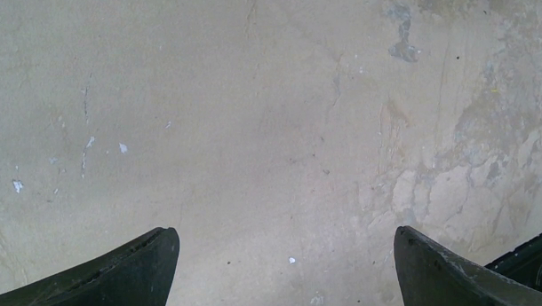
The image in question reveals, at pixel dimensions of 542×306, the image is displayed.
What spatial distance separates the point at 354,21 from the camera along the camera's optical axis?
0.356m

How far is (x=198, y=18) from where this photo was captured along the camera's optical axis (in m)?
0.315

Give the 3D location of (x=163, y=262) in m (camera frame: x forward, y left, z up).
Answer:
(0.135, 0.037, -0.039)

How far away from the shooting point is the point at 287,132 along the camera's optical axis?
1.094 ft

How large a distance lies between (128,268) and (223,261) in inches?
8.43

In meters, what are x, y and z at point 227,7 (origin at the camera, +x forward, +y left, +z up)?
(0.322, 0.035, 0.119)

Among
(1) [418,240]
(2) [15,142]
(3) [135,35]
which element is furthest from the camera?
(3) [135,35]

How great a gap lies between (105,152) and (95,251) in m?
0.073

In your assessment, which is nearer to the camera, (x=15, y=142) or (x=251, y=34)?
(x=15, y=142)

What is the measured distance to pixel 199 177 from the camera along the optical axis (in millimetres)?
311

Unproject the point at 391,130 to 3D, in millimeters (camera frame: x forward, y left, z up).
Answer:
(364, -117, 21)

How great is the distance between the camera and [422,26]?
379 mm

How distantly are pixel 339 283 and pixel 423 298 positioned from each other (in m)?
0.247

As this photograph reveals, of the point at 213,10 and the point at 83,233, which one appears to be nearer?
the point at 83,233

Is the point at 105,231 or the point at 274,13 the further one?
the point at 274,13

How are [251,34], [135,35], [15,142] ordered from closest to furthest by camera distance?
[15,142]
[135,35]
[251,34]

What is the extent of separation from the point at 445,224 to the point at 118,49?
34.1cm

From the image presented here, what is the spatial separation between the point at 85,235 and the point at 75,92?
0.339 feet

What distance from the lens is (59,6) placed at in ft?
0.943

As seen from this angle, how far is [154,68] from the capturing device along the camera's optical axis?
30.4 centimetres

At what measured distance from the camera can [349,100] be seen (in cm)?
35.2

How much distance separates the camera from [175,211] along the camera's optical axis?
0.304 m

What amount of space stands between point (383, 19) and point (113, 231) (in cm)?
30.2
